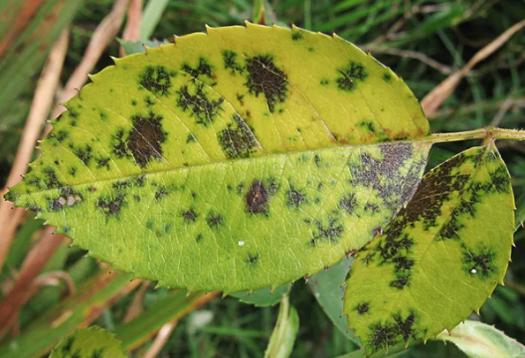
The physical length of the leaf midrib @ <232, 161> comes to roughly 2.1 inches.
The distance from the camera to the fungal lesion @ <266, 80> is 3.7 inches.
